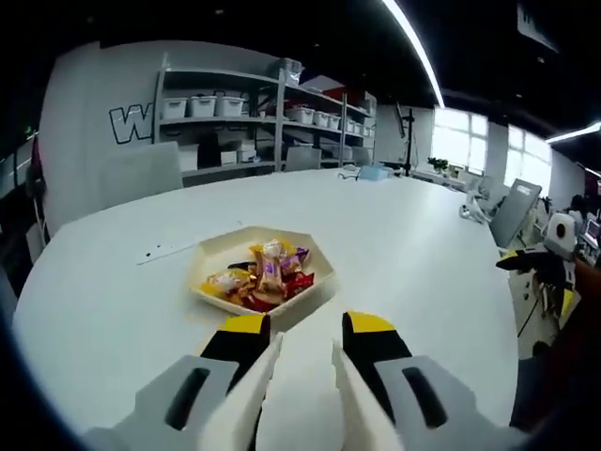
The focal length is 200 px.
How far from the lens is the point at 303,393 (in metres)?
0.129

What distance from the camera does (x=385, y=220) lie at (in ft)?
1.737

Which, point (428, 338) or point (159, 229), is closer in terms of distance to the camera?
point (428, 338)

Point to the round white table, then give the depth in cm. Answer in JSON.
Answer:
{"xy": [423, 243], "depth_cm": 40.2}

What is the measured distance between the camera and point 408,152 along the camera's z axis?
5.815 feet

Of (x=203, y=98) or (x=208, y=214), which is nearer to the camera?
(x=208, y=214)

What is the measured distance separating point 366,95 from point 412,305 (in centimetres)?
519.7

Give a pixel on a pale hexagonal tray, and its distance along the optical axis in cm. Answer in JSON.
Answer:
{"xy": [221, 254], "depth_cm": 31.4}

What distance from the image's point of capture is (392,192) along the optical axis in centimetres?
91.1

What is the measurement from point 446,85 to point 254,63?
3918 millimetres

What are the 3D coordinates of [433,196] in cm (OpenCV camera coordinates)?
(70.2, -16.2, 91.2)

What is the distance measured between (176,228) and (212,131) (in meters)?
2.231

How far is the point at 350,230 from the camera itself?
17.99 inches

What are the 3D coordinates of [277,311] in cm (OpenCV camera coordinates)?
(-2.8, 8.7, 18.9)

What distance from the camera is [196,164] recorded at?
190.9 cm

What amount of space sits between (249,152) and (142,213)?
2068 millimetres

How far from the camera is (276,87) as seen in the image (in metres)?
2.082

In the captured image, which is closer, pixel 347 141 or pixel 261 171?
pixel 261 171

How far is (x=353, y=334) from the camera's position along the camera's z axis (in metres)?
0.076
